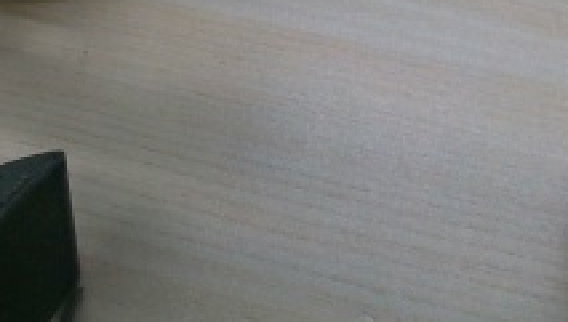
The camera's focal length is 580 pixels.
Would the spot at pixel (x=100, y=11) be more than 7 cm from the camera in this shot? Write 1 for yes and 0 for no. 1
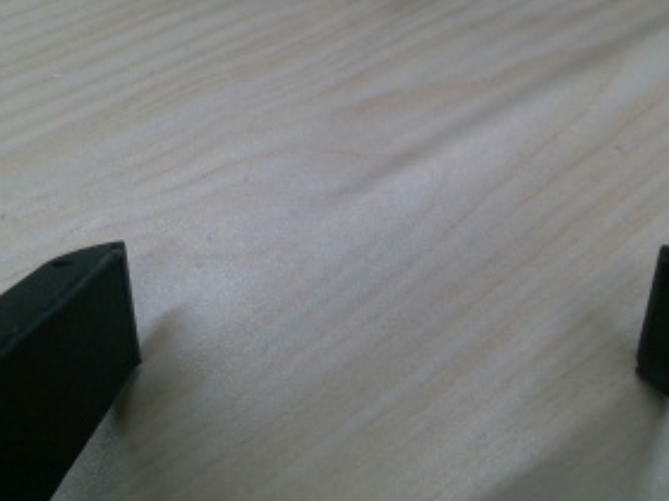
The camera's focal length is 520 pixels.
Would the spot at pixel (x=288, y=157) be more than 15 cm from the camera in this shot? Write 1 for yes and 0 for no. 0
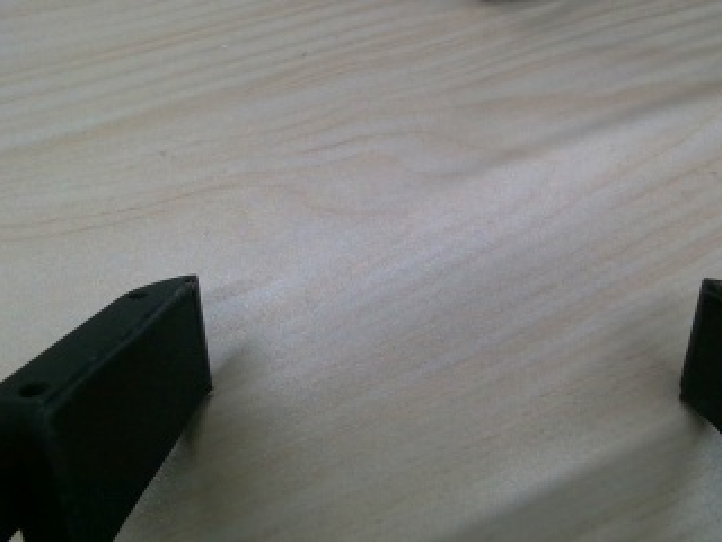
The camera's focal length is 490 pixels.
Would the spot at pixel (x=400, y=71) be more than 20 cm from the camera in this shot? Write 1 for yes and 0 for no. 0
